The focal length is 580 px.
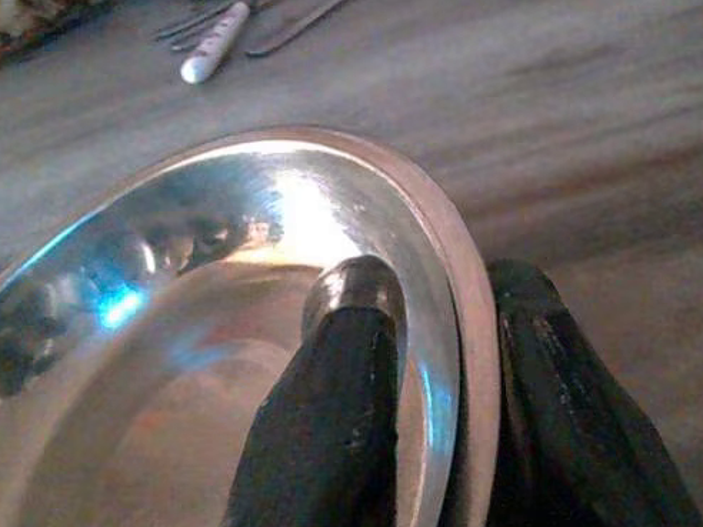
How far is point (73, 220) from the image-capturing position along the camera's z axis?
16.8 centimetres

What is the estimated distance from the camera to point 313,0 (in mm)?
305

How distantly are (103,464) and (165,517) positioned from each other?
2.7 cm

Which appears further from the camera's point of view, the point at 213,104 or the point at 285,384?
the point at 213,104

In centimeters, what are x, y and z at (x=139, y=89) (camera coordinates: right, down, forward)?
(-10.4, -8.6, 28.8)

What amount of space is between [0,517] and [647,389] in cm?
15.5

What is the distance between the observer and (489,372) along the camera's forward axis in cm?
7.5

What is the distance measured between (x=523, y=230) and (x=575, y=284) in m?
0.023

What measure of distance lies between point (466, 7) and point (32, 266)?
7.97 inches

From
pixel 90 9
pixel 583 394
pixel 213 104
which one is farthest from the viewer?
pixel 90 9

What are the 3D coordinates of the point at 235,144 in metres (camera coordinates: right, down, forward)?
(-0.031, -0.032, 0.155)

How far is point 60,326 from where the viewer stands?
0.173 m

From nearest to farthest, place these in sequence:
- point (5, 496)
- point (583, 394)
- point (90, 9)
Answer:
point (583, 394), point (5, 496), point (90, 9)

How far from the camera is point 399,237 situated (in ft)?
0.404

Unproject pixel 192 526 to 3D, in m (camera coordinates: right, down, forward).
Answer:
(-0.036, 0.059, 0.133)

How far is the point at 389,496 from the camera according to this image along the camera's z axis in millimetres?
65

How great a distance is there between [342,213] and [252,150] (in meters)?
0.030

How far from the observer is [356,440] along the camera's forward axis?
2.42 inches

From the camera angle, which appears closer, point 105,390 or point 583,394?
point 583,394

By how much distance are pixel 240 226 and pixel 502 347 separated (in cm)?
10.5

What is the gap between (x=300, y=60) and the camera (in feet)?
0.857

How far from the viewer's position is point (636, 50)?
193 millimetres

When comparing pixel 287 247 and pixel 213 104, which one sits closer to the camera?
pixel 287 247
